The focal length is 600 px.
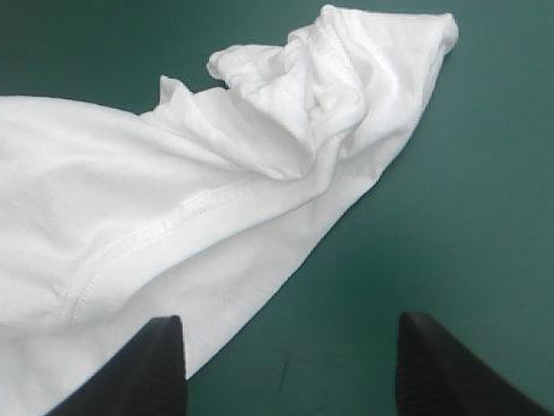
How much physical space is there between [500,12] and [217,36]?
0.468 ft

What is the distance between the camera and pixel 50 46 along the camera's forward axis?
329mm

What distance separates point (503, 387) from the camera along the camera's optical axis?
8.9 centimetres

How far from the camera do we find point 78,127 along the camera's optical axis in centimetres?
30.0

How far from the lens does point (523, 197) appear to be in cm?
29.0

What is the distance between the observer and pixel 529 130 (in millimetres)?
291

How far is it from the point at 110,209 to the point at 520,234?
0.20 metres

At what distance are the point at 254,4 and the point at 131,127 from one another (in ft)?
0.30

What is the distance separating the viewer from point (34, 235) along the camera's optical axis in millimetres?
306

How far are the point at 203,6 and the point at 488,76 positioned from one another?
150 mm

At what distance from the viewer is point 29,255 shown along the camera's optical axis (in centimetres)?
30.6

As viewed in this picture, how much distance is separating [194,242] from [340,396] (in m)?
0.11

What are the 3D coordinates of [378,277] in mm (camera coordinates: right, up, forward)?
(50, -35, 299)

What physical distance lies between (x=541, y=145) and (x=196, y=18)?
0.611 ft

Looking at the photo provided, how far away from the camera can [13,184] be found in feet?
0.98

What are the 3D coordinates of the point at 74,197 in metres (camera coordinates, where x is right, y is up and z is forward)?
(-0.101, 0.005, 0.299)

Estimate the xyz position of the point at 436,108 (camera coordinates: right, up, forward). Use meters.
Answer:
(0.079, 0.050, 0.298)

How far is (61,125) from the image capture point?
0.985ft
